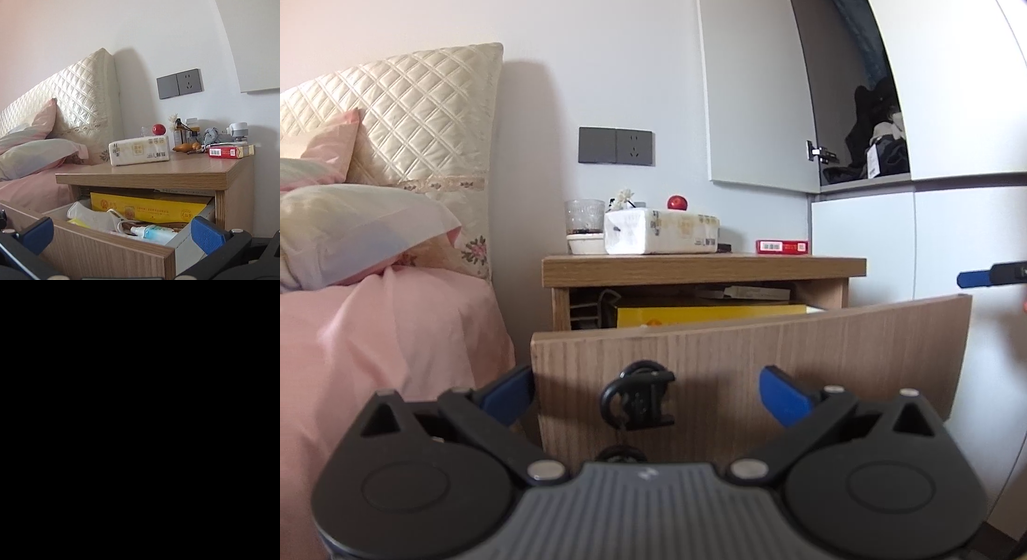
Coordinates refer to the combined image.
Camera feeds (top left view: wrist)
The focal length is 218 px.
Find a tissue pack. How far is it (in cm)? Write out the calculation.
Location: (139, 151)
Endpoints: (109, 154), (169, 147)
Size in pixels = sqrt((169 - 109)**2 + (154 - 147)**2) = 60 px
Physical size ~ 14.1 cm
Distance from the camera = focal length * physical size / size in pixels = 218 * 14.1 / 60 = 51.2 cm
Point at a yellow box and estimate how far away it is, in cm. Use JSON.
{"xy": [148, 209], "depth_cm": 43.0}
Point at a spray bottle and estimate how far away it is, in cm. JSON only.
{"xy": [153, 232], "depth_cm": 37.5}
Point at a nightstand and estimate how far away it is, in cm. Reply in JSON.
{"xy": [148, 177], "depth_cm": 34.9}
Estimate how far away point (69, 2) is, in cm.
103.2
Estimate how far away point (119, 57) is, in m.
0.895
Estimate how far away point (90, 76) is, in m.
0.863
